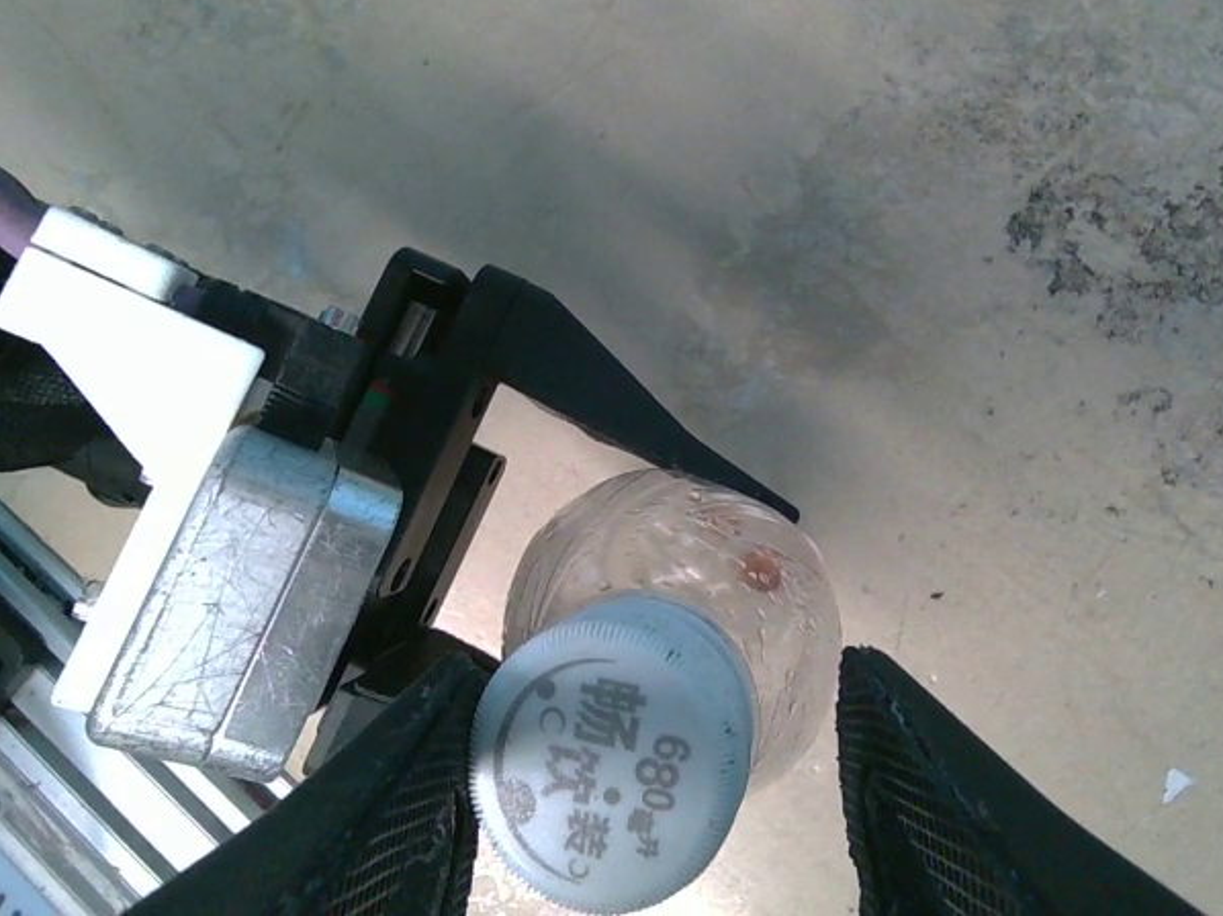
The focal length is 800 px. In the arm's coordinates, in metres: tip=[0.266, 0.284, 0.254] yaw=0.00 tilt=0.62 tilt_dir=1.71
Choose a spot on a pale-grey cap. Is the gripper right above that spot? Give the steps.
Pale-grey cap: at (612, 755)
Where the gripper would land: (665, 693)
Error right in the image ≈ -0.005 m
Error up in the image ≈ -0.004 m
Image right, in the arm's axes = (cos(yaw), sin(yaw)) = (cos(0.00), sin(0.00)) = (1.000, 0.000)
Image up, in the arm's axes = (-sin(yaw), cos(yaw)) = (0.000, 1.000)
Move = error right × image right + error up × image up = -0.005 × (1.000, 0.000) + (-0.004) × (0.000, 1.000) = (-0.005, -0.004) m
New position = tip + move = (0.266, 0.284) + (-0.005, -0.004) = (0.261, 0.280) m
Distance to move = √((-0.005)² + (-0.004)²) = 0.006 m
Lined up (within 0.02 m)? 0.006 < 0.02, so yes
